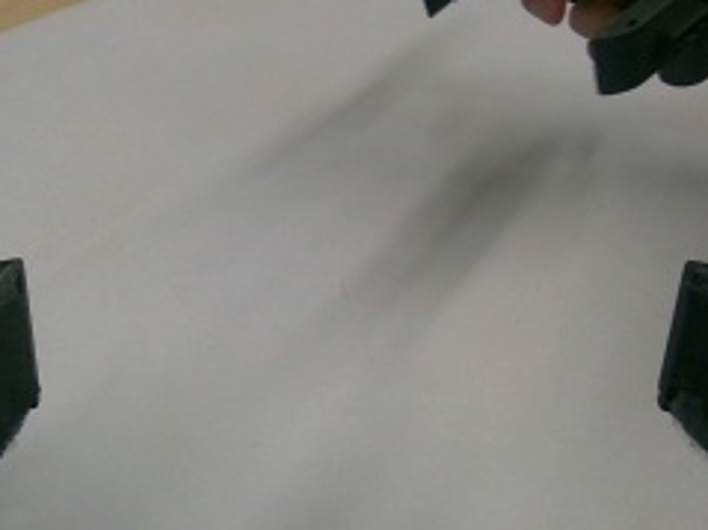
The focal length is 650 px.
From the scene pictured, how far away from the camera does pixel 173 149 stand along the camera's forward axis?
1.116 feet

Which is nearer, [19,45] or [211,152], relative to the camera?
[211,152]

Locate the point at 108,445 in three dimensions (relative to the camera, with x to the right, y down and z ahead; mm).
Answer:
(-85, 63, 217)

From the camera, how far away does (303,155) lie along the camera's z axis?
13.97 inches

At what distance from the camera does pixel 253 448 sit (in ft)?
0.747

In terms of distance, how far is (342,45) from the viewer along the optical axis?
0.455 metres

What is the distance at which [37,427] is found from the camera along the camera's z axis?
217mm

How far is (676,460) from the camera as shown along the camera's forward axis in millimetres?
257

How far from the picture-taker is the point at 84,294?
0.854 ft

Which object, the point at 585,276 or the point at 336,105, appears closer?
the point at 585,276

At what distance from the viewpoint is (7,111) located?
0.341 m

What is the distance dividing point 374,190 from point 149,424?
17.3cm

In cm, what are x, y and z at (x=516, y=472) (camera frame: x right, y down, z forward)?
(5.8, 7.4, 24.1)

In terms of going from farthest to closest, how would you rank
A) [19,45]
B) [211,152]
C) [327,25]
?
[327,25], [19,45], [211,152]

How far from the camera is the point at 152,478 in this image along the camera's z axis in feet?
0.699

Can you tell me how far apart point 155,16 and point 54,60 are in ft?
0.296

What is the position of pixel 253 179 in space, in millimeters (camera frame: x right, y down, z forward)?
(-54, -45, 334)

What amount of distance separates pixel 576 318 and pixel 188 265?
0.176 meters

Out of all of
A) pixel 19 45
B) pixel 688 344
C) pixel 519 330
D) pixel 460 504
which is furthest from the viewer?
pixel 19 45

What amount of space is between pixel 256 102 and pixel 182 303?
0.548ft

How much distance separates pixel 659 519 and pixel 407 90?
28.5cm

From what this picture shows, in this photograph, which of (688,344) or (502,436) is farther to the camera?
(502,436)

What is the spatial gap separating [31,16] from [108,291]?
1.049 feet
